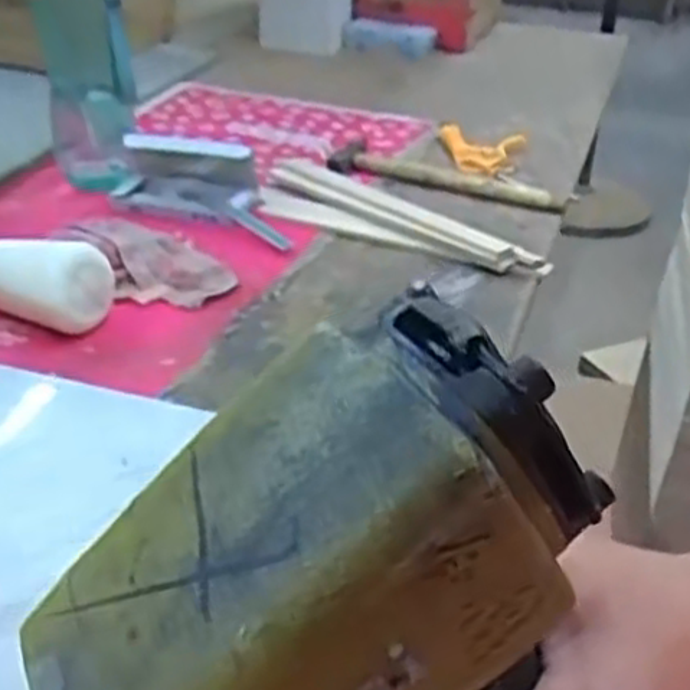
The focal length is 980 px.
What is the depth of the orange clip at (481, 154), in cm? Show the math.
Opposite edges: (437, 132), (525, 146)
Real size: about 9.9 cm
Size in pixels = sqrt((525 - 437)^2 + (146 - 132)^2) = 89 px
Depth = focal length * real size / size in pixels = 980 * 9.9 / 89 = 109.0 cm
